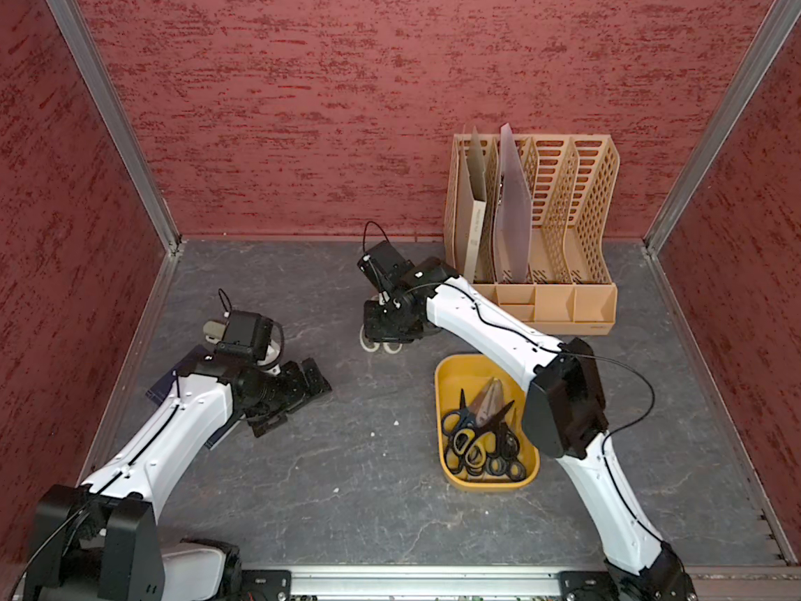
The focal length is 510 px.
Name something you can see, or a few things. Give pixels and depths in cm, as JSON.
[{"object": "translucent purple document folder", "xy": [513, 255], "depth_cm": 119.0}, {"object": "aluminium base rail", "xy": [349, 596], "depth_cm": 77.2}]
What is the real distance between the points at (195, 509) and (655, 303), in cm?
101.8
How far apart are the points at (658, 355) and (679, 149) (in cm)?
44.1
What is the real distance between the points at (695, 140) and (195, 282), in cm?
112.6
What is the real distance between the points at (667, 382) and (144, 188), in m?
1.176
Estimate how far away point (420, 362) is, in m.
1.019
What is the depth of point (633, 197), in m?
1.177
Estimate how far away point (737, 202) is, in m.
0.986
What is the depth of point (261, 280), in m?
1.154
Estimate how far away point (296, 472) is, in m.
0.878
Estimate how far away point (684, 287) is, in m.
1.166
